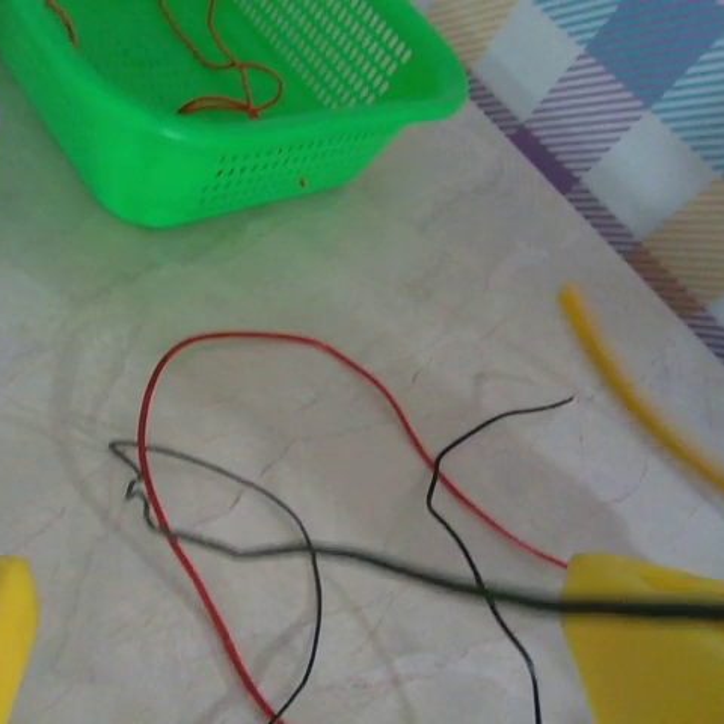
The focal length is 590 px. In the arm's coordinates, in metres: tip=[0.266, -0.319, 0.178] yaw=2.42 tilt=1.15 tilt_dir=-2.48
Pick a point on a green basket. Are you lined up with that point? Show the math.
Green basket: pixel (367, 68)
Going straight down, the gripper lands at: (123, 714)
Gap right in the image ≈ 0.089 m
Gap up in the image ≈ 0.383 m
Image right, in the arm's axes = (cos(yaw), sin(yaw)) = (cos(2.42), sin(2.42)) = (-0.751, 0.661)
Image up, in the arm's axes = (-sin(yaw), cos(yaw)) = (-0.661, -0.751)
Move = gap right × image right + gap up × image up = 0.089 × (-0.751, 0.661) + 0.383 × (-0.661, -0.751) = (-0.320, -0.229) m
Goal = tip + move = (0.266, -0.319) + (-0.320, -0.229) = (-0.054, -0.548) m
Distance to move = √((-0.320)² + (-0.229)²) = 0.393 m
Lined up (within 0.02 m)? 0.393 ≥ 0.02, so no
